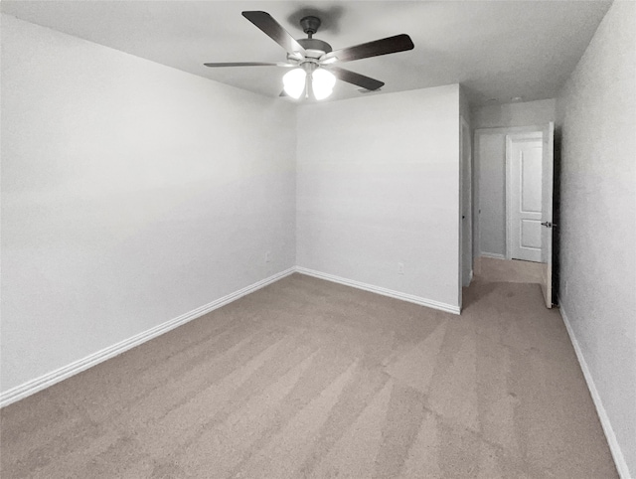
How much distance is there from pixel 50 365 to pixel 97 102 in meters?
1.87

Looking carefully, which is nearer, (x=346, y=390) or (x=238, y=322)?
(x=346, y=390)

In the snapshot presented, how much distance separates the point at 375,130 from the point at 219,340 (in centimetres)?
277

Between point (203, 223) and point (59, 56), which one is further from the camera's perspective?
point (203, 223)

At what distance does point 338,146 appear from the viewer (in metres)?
4.18

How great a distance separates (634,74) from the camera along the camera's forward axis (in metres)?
1.54

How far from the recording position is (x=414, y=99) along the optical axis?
353 cm

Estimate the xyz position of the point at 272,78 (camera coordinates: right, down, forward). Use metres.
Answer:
(-0.42, -1.52, 3.16)

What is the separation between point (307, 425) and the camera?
191cm

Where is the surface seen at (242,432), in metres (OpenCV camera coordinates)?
(-0.41, 1.07, 1.86)

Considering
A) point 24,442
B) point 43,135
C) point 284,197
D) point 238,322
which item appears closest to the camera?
point 24,442

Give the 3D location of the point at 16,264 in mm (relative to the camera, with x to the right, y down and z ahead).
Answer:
(-1894, 159, 2113)

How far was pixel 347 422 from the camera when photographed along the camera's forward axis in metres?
1.92

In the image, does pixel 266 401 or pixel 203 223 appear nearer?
pixel 266 401

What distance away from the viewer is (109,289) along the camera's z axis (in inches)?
103

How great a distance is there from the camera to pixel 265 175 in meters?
4.08

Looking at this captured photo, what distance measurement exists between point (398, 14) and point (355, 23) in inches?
10.1

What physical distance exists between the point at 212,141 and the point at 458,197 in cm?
254

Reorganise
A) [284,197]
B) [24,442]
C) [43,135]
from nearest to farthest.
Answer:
[24,442], [43,135], [284,197]

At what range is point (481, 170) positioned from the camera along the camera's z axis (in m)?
5.38

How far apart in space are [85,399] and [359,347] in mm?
1932

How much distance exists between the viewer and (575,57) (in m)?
2.58

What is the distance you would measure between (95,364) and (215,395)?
1.06 meters
